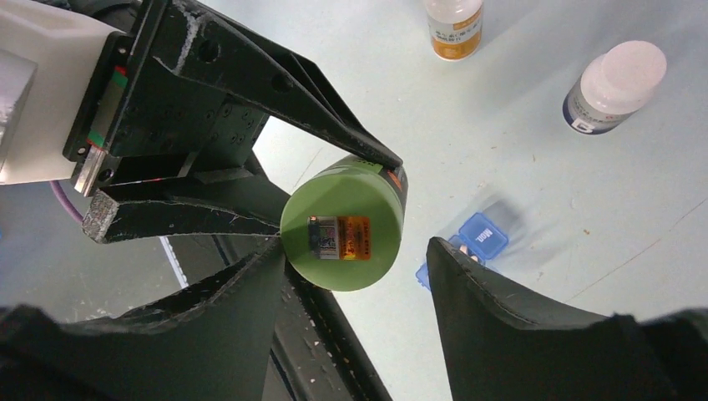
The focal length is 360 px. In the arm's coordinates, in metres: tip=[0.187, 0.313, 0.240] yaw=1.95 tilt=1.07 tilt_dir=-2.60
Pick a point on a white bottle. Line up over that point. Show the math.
White bottle: at (613, 89)
Where the gripper would land: (355, 243)
Offset right in the image ≈ 0.151 m
Offset up in the image ≈ 0.113 m
Image right, in the arm's axes = (cos(yaw), sin(yaw)) = (cos(1.95), sin(1.95)) = (-0.370, 0.929)
Image up, in the arm's axes = (-sin(yaw), cos(yaw)) = (-0.929, -0.370)
Move = offset right · image right + offset up · image up = 0.151 · (-0.370, 0.929) + 0.113 · (-0.929, -0.370) = (-0.161, 0.098) m
Target = tip + move = (0.187, 0.313) + (-0.161, 0.098) = (0.026, 0.411) m
Distance to move = √((-0.161)² + 0.098²) = 0.188 m
Lined up already (within 0.02 m)? 0.188 ≥ 0.02, so no
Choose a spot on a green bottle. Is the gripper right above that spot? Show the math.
Green bottle: at (345, 209)
Where the gripper would land: (355, 243)
Offset right in the image ≈ 0.000 m
Offset up in the image ≈ 0.013 m
Image right, in the arm's axes = (cos(yaw), sin(yaw)) = (cos(1.95), sin(1.95)) = (-0.370, 0.929)
Image up, in the arm's axes = (-sin(yaw), cos(yaw)) = (-0.929, -0.370)
Move = offset right · image right + offset up · image up = 0.000 · (-0.370, 0.929) + 0.013 · (-0.929, -0.370) = (-0.012, -0.005) m
Target = tip + move = (0.187, 0.313) + (-0.012, -0.005) = (0.175, 0.308) m
Distance to move = √((-0.012)² + (-0.005)²) = 0.013 m
Lined up (within 0.02 m)? 0.013 < 0.02, so yes
